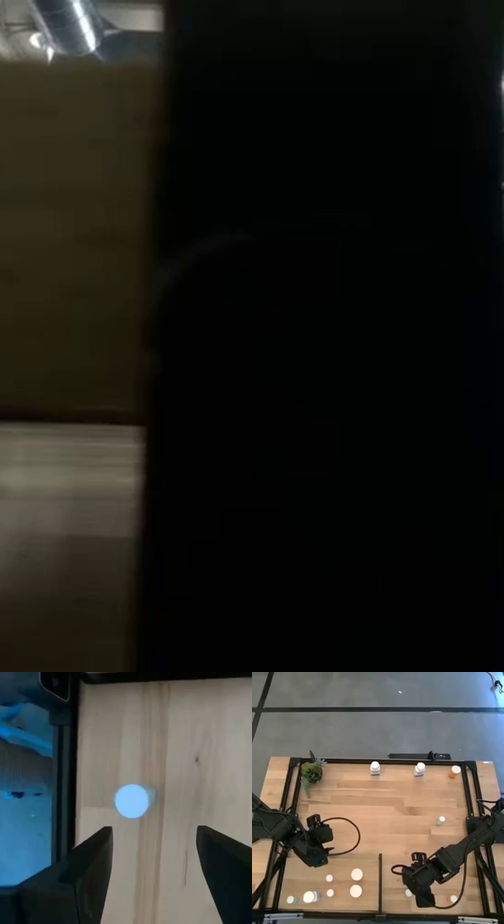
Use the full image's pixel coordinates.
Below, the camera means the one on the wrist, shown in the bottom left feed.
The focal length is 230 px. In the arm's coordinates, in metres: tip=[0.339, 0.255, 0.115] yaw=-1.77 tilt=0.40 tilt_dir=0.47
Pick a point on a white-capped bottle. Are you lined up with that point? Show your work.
White-capped bottle: pixel (133, 801)
Spot straight below the gripper: (180, 808)
Offset right in the picture ~ -0.030 m
Offset up in the picture ~ 0.010 m
Picture right, in the arm's axes = (cos(yaw), sin(yaw)) = (cos(-1.77), sin(-1.77)) = (-0.198, -0.980)
Picture up, in the arm's axes = (-sin(yaw), cos(yaw)) = (0.980, -0.198)
Move = offset right * picture right + offset up * picture up = -0.030 * (-0.198, -0.980) + 0.010 * (0.980, -0.198) = (0.016, 0.027) m
Target = tip + move = (0.339, 0.255) + (0.016, 0.027) = (0.355, 0.282) m
Length of the move = sqrt(0.016**2 + 0.027**2) = 0.031 m
Lined up (within 0.02 m)? 0.031 >= 0.02, so no
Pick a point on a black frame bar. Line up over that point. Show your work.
Black frame bar: pixel (66, 777)
Spot straight below the gripper: (180, 808)
Offset right in the picture ~ -0.122 m
Offset up in the picture ~ 0.030 m
Picture right, in the arm's axes = (cos(yaw), sin(yaw)) = (cos(-1.77), sin(-1.77)) = (-0.198, -0.980)
Picture up, in the arm's axes = (-sin(yaw), cos(yaw)) = (0.980, -0.198)
Move = offset right * picture right + offset up * picture up = -0.122 * (-0.198, -0.980) + 0.030 * (0.980, -0.198) = (0.054, 0.114) m
Target = tip + move = (0.339, 0.255) + (0.054, 0.114) = (0.393, 0.369) m
Length of the move = sqrt(0.054**2 + 0.114**2) = 0.126 m
Lined up already (within 0.02 m)? 0.126 >= 0.02, so no
